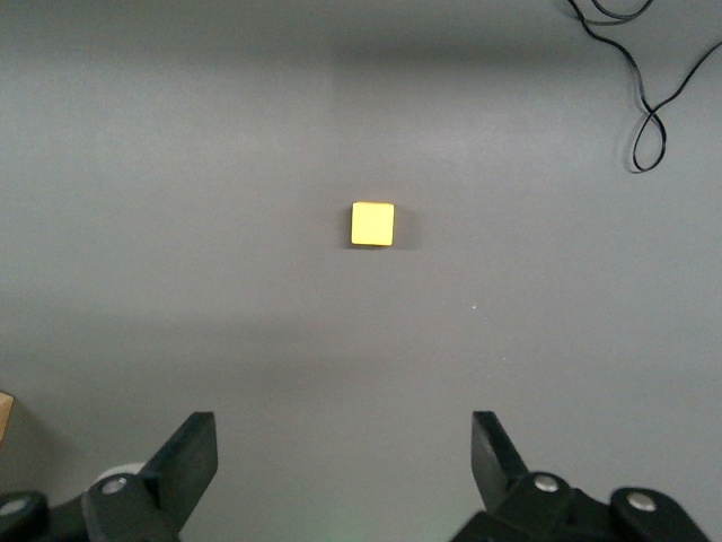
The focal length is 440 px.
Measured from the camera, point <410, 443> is 0.644 metres away.
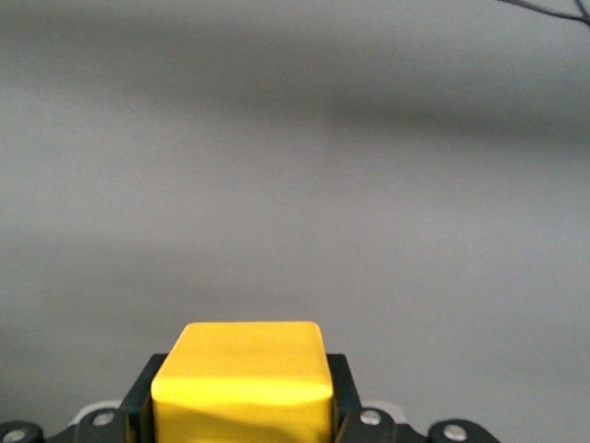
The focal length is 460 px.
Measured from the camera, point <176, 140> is 0.497 metres away.
